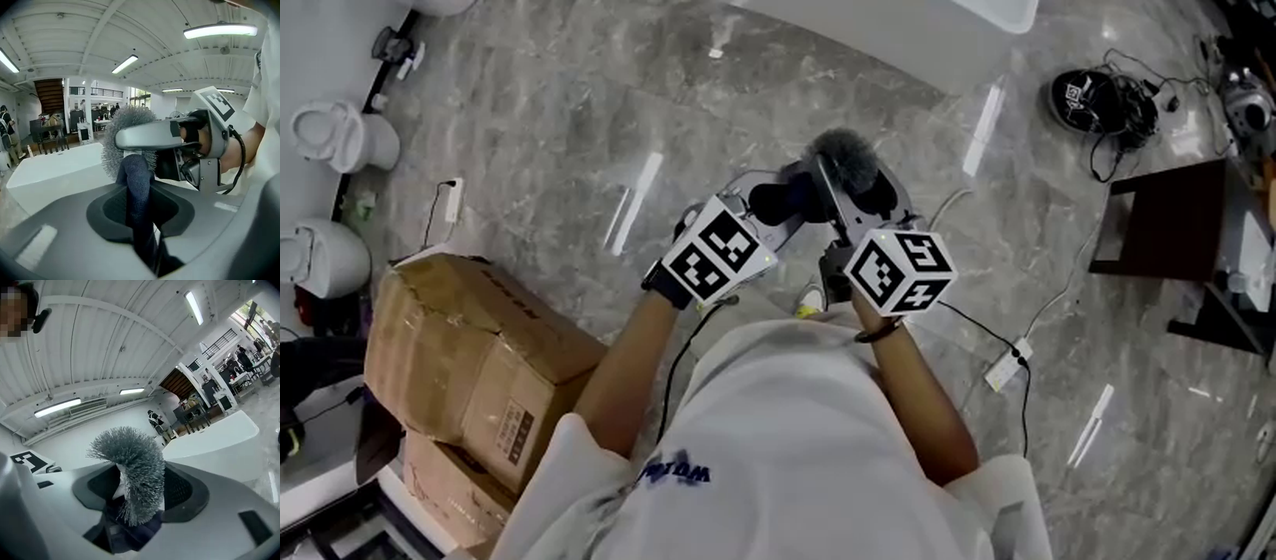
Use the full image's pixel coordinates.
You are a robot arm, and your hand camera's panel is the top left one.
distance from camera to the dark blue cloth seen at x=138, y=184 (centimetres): 7.2
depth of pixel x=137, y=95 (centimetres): 510.3
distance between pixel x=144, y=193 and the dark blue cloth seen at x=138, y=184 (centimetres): 1.0
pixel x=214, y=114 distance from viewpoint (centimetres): 7.7
